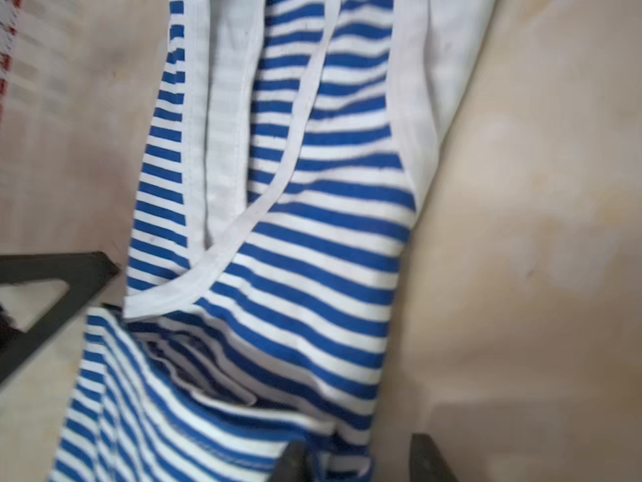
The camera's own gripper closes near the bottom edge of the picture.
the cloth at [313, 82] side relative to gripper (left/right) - Left.
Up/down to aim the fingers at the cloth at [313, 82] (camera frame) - Up.
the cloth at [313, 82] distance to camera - 124 millimetres.
